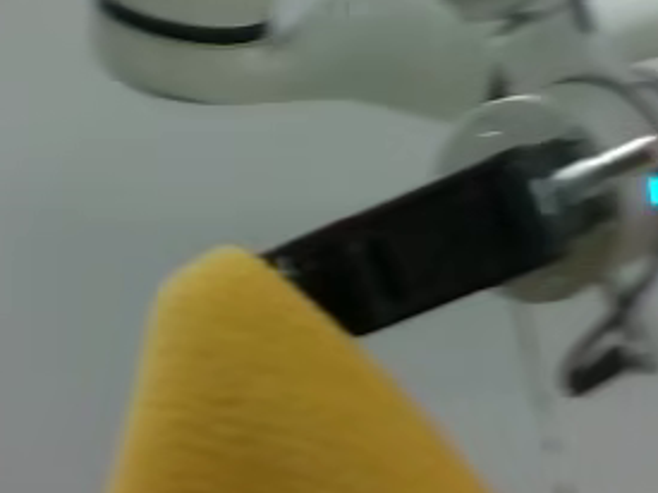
Guess how far pixel (592, 436) is from the lens. Measure in millimetres. Answer in a sentence. -> It's roughly 820 millimeters from the lens.
Guess how far pixel (1, 314) is from the lens. Measure in millimetres. Answer in a sentence. -> It's roughly 833 millimeters from the lens.
Guess how far pixel (462, 364) is from the lens. Measure in millimetres. Answer in a sentence. -> It's roughly 820 millimeters from the lens.
Guess how far pixel (549, 446) is from the lens. Measure in millimetres. Answer in a sentence. -> It's roughly 821 millimeters from the lens.
Guess how far pixel (161, 197) is from the lens. Measure in millimetres. Answer in a sentence. -> It's roughly 824 millimeters from the lens.
Guess how far pixel (527, 451) is from the lens. Measure in millimetres. Answer in a sentence. -> It's roughly 821 millimeters from the lens.
Estimate how far from the lens pixel (27, 202) is. Measure in millimetres. Tell me briefly. -> 828 millimeters, roughly.
